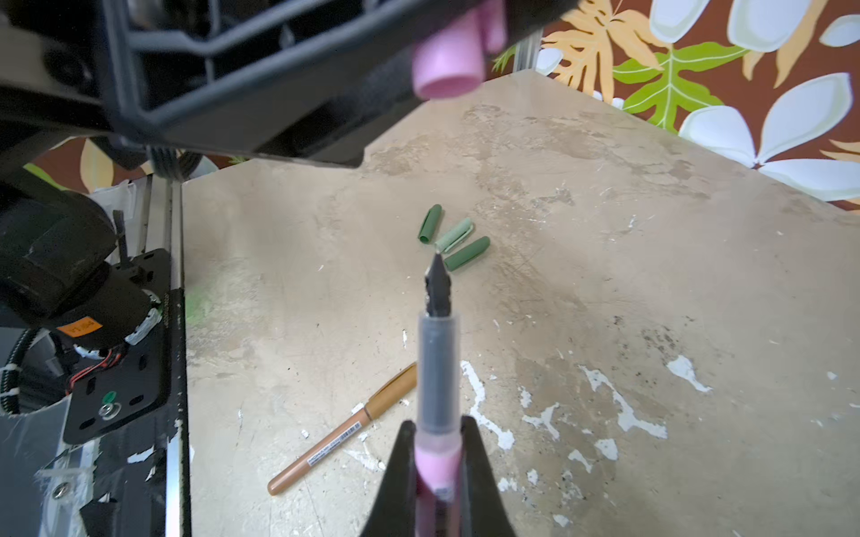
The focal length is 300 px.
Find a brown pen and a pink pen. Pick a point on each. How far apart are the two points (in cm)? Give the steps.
Brown pen: at (398, 386), depth ≈ 24.9 cm
Pink pen: at (437, 428), depth ≈ 7.8 cm
Difference across the image ≈ 6.0 cm
Depth difference = 24.9 - 7.8 = 17.1 cm
Distance = √(difference across the image² + depth difference²) = √(6.0² + 17.1²) = 18.1 cm
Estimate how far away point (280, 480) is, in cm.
21.6
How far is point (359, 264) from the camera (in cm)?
34.7
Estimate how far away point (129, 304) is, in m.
0.282
